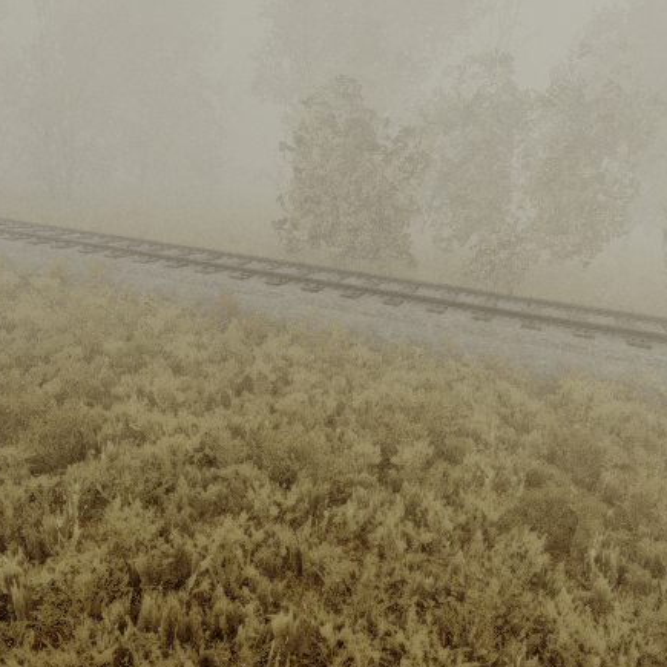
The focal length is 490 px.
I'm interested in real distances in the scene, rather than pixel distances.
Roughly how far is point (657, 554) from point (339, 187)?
45.2 ft

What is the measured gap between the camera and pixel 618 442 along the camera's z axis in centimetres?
649

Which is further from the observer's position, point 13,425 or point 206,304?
point 206,304

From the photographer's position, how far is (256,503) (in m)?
4.52

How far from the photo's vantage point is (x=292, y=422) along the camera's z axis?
655 centimetres

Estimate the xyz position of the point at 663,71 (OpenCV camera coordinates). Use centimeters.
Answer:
(1344, -1069, 1946)

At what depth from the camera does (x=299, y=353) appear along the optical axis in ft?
29.1

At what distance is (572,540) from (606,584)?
2.79 feet

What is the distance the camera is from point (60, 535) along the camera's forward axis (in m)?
4.34

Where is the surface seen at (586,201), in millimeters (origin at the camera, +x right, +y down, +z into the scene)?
(7854, -4093, 14902)

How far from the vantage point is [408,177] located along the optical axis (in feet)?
47.8

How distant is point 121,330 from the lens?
9.16 m

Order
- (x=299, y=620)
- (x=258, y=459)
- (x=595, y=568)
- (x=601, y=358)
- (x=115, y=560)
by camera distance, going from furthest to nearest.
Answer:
(x=601, y=358), (x=258, y=459), (x=595, y=568), (x=115, y=560), (x=299, y=620)

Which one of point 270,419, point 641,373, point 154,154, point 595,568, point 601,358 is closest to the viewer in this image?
point 595,568

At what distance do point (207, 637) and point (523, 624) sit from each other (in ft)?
7.92

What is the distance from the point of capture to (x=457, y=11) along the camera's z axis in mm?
26078

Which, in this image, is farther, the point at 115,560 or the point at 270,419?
the point at 270,419

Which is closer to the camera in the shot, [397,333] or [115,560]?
[115,560]

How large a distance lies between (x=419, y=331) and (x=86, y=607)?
7.22 meters

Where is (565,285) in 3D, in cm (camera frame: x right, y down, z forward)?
(776, -160, 1612)

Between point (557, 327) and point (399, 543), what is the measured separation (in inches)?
295

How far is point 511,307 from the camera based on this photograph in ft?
37.5

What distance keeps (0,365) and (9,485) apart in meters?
3.98
